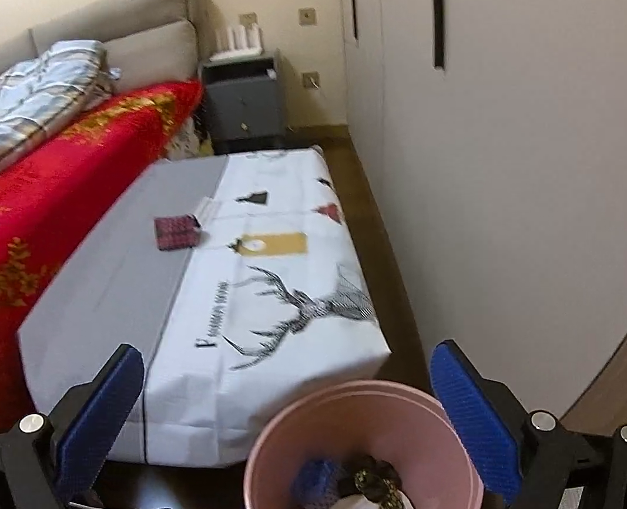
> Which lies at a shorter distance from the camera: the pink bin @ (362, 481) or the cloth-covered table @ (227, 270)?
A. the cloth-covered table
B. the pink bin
B
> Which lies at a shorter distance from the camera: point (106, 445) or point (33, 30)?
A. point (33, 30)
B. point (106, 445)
B
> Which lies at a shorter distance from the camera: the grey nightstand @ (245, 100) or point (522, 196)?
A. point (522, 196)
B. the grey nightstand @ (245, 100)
A
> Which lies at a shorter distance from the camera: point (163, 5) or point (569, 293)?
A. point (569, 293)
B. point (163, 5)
A
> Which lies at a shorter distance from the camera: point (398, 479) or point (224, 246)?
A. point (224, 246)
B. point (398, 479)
B
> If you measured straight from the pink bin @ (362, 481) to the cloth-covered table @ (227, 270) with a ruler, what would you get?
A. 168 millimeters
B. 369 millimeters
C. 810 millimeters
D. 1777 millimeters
B
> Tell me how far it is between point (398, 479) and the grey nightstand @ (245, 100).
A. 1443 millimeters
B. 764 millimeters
A
